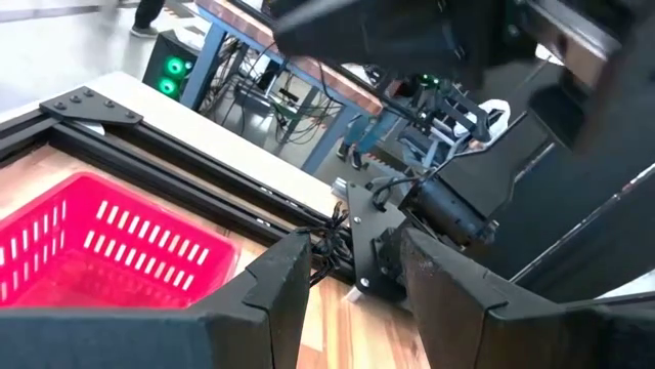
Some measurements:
The depth of pixel 427,137 is 2.59 m.
A straight line from pixel 427,137 to pixel 448,280 would be 2.65 m long.
In the comparison between pixel 251,122 and pixel 22,134, the closer to the camera is pixel 22,134.
